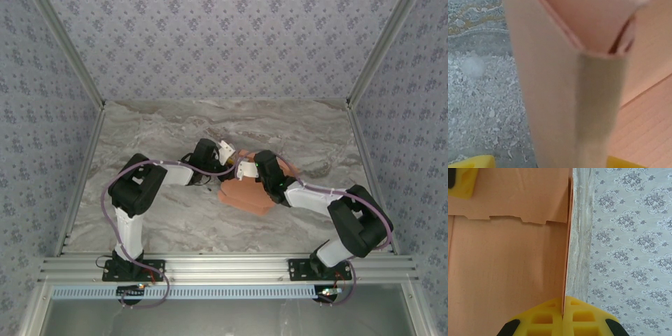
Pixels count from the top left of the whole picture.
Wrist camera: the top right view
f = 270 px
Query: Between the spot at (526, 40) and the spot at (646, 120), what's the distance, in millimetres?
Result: 102
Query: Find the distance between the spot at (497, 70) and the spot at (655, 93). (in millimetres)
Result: 89
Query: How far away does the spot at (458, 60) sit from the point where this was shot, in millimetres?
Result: 136
